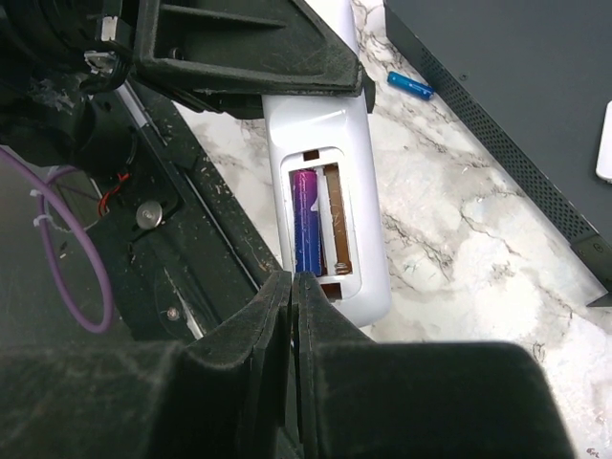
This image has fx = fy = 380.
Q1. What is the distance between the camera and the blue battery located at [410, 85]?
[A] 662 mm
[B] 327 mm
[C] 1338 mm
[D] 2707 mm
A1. B

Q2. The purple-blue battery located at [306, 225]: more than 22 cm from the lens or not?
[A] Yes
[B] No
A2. B

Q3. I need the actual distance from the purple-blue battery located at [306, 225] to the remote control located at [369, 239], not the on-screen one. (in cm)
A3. 2.6 cm

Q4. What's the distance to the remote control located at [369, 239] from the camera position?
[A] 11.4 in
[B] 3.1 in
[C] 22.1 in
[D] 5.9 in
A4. D

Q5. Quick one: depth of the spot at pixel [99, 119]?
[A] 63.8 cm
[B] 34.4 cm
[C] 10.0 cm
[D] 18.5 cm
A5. B

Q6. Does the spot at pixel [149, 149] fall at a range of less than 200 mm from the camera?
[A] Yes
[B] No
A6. B

